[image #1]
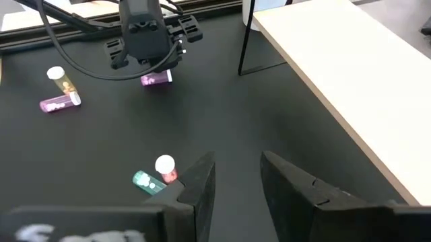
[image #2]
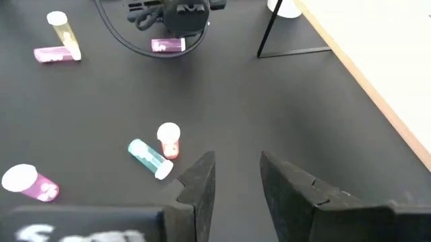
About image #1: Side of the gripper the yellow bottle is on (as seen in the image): left
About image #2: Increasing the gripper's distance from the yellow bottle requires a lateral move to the right.
